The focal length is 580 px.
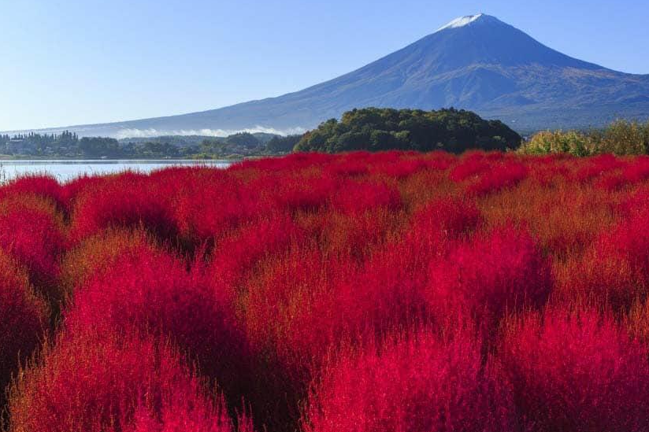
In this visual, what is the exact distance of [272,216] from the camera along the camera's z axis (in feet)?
18.3

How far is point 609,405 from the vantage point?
81.5 inches

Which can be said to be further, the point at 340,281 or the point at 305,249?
the point at 305,249

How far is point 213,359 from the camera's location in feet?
8.75

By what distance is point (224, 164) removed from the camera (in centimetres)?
1639

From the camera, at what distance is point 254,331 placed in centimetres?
290

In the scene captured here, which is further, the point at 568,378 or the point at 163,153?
the point at 163,153

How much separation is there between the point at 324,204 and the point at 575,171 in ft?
18.7

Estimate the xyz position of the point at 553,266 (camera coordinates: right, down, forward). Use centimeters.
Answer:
(164, 36, 421)

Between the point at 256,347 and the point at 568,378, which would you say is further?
the point at 256,347

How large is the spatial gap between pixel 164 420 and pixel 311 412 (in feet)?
1.72

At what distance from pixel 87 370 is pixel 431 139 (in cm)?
2822

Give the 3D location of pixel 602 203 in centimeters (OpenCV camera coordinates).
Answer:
(319, -15, 671)

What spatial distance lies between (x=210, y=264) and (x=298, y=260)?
0.94 meters

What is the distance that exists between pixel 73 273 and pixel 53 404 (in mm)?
2355

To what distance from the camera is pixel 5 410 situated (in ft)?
8.24

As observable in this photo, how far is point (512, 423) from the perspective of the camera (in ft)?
6.05

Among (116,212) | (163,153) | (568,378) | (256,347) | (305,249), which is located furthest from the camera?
(163,153)

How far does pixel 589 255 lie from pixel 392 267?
172cm

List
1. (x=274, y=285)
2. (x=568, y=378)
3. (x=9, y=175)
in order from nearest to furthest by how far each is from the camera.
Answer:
(x=568, y=378)
(x=274, y=285)
(x=9, y=175)

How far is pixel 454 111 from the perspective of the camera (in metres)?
34.9

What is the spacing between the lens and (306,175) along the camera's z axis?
994cm

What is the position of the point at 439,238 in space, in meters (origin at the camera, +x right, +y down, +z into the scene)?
(0.91, 0.18, 4.62)
